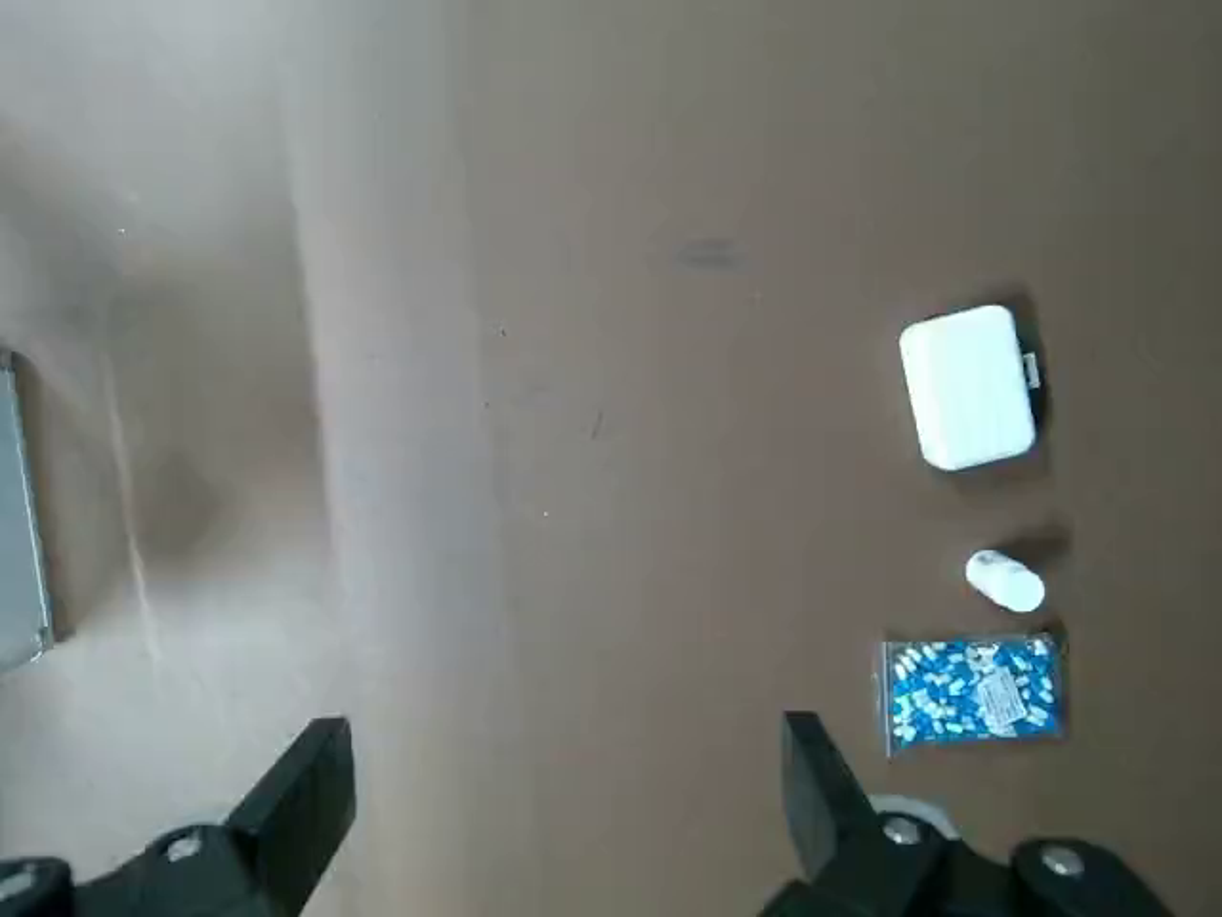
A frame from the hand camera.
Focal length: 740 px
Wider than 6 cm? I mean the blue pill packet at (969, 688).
Yes
